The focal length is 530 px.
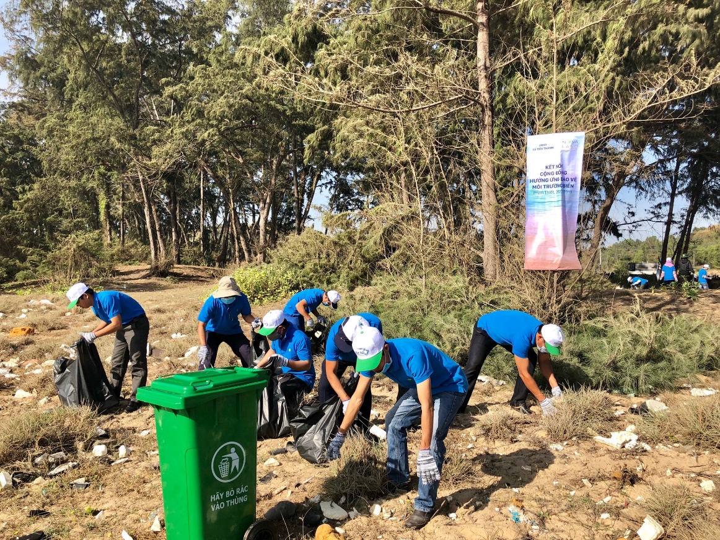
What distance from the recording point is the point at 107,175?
26.9m

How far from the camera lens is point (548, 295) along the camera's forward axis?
711cm

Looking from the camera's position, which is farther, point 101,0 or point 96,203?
point 96,203

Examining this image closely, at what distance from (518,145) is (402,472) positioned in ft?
17.8

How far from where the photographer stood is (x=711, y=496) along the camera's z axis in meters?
3.65

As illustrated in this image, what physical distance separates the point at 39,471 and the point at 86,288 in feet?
6.32

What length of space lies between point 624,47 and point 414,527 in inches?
481

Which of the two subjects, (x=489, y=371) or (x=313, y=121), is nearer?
(x=489, y=371)

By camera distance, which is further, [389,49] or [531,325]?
[389,49]

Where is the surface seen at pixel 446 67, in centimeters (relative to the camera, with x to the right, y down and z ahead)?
(138, -324, 845)

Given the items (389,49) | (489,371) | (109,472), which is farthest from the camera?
(389,49)

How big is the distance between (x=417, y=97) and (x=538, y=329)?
221 inches

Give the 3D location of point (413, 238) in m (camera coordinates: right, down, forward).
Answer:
(0.94, -0.55, 9.26)

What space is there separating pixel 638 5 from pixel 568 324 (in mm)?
7157

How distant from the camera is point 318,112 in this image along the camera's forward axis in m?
18.5

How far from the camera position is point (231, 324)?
19.5 ft

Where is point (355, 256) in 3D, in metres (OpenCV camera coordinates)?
(-0.11, -0.31, 12.27)

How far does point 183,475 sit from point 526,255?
5278 mm

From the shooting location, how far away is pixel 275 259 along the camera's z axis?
13.7m

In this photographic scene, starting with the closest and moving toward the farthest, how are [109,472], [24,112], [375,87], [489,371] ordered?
[109,472]
[489,371]
[375,87]
[24,112]

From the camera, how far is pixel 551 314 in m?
7.10

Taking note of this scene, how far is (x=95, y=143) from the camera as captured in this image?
2103 centimetres

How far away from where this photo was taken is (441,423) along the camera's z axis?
11.5 ft
